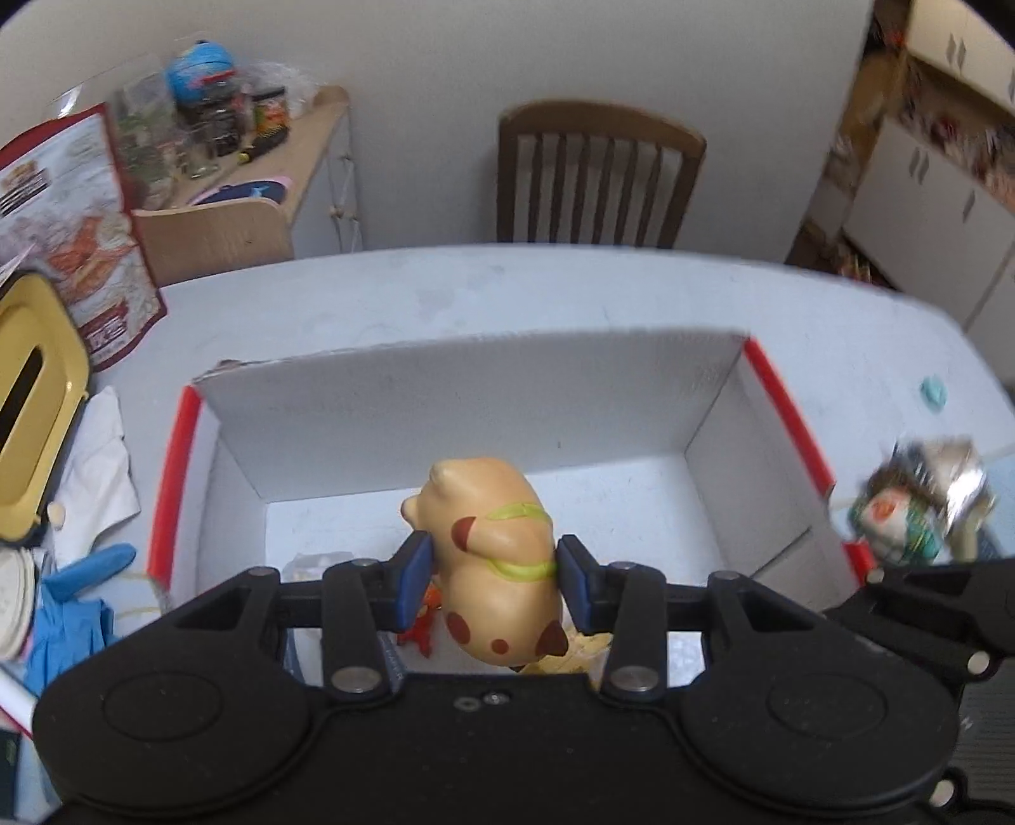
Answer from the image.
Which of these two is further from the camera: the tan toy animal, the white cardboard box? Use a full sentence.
Between the tan toy animal and the white cardboard box, the greater distance from the camera belongs to the white cardboard box.

